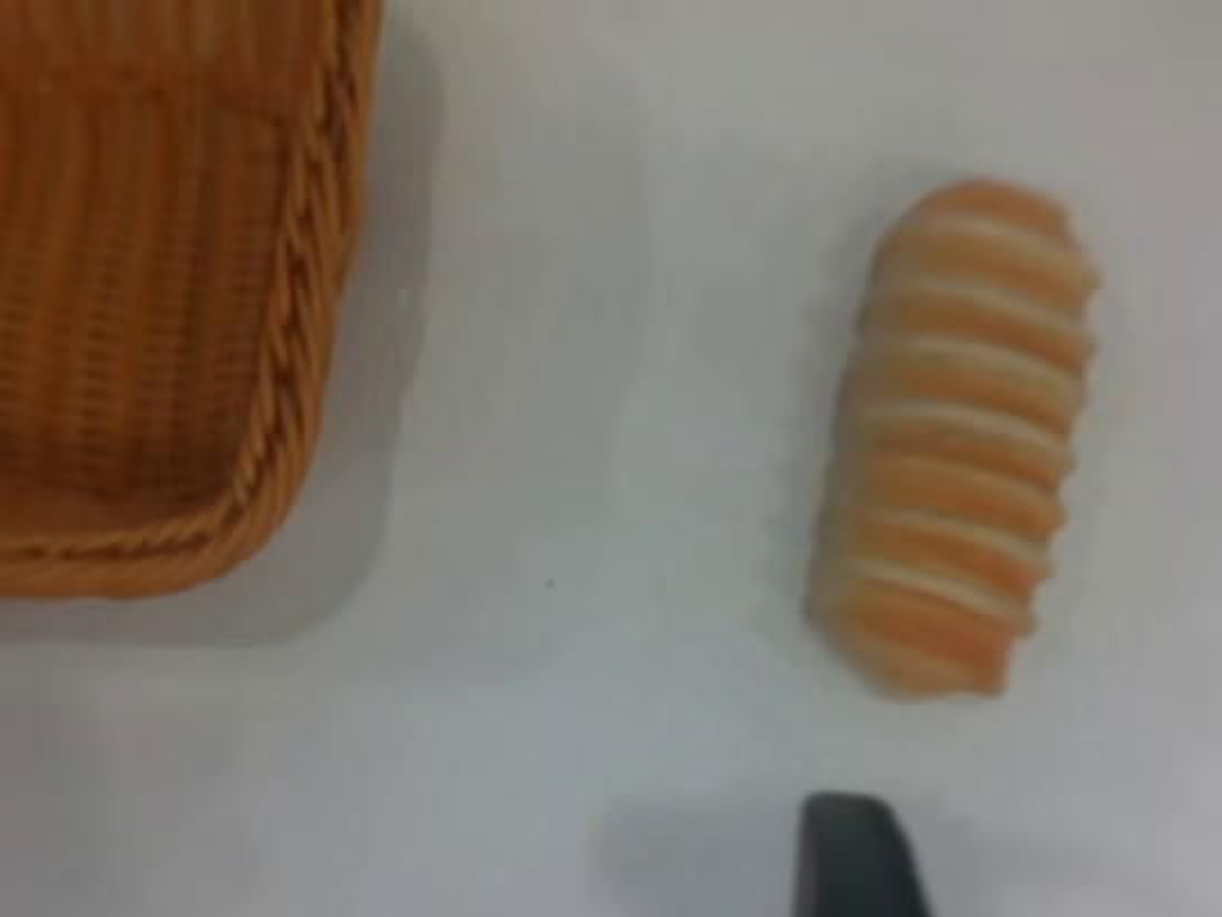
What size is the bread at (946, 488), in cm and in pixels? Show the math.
Real size ≈ 14.4 cm
Opposite edges: (910, 696), (999, 185)
Apparent size = √((999 - 910)² + (696 - 185)²) = 519 px
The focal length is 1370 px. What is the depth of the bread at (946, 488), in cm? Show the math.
Depth = focal length · real size / apparent size = 1370 · 14.4 / 519 = 38.0 cm
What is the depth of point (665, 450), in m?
0.394
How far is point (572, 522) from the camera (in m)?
0.389
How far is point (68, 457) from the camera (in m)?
0.383
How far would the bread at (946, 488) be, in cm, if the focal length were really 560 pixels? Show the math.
Depth = focal length · real size / apparent size = 560 · 14.4 / 519 = 15.5 cm
